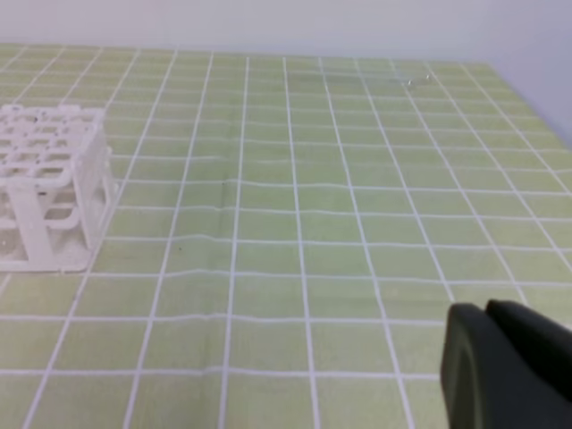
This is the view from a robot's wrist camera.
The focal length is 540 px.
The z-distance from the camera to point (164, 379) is 11.2 in.
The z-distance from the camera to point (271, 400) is 11.0 in.
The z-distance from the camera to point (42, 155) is 13.0 in.
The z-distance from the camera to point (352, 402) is 11.0 in.
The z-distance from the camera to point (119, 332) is 12.2 in.
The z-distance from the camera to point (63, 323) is 12.4 in.
